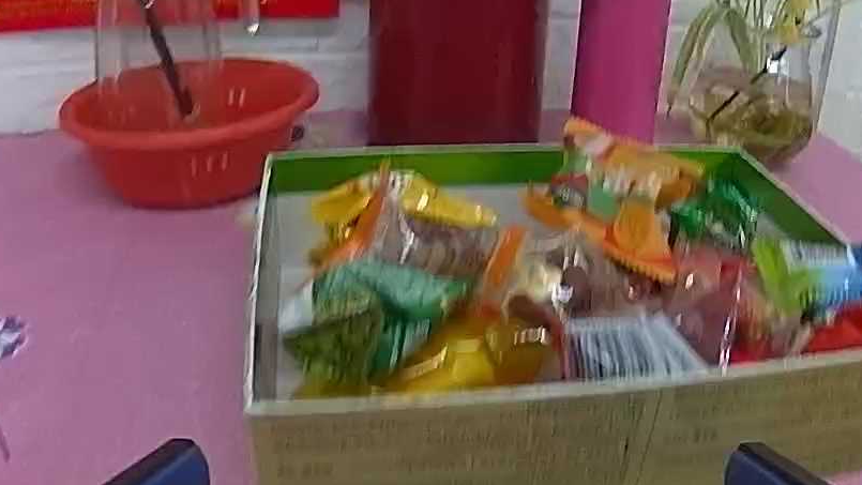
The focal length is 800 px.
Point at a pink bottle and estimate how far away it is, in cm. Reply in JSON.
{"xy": [623, 28], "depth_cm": 51.2}
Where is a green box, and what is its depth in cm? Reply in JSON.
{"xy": [589, 451], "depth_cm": 26.8}
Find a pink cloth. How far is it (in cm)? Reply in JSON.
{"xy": [43, 269], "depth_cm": 42.5}
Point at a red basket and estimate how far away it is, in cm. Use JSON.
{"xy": [187, 141], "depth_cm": 44.7}
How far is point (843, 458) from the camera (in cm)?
30.4
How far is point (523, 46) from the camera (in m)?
0.56
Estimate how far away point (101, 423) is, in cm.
32.0
